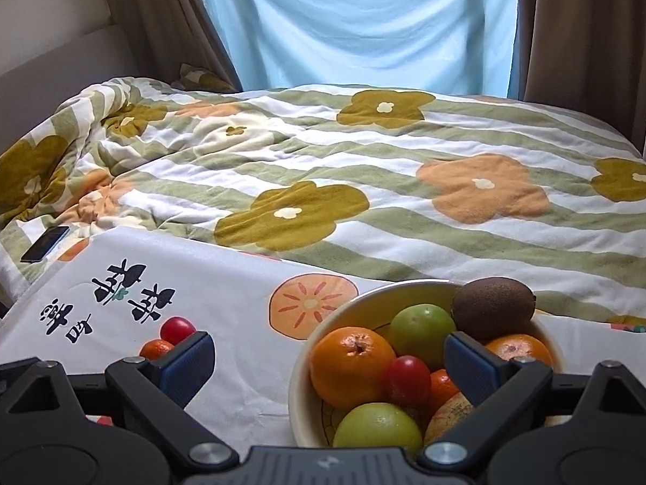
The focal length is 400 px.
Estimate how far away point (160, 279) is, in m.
0.42
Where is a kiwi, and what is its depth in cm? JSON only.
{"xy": [493, 308], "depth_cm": 26.8}
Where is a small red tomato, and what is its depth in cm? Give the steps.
Location: (408, 381)
Edges: (386, 383), (431, 380)
Size in the image = √((431 − 386)² + (383 − 380)²) = 45 px
Actual size ≈ 2.8 cm
Distance from the camera = focal length × actual size ÷ size in the image = 400 × 2.8 ÷ 45 = 24.9 cm
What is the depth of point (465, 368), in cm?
11.6
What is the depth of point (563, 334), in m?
0.30
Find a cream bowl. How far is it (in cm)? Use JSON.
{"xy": [300, 396], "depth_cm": 26.0}
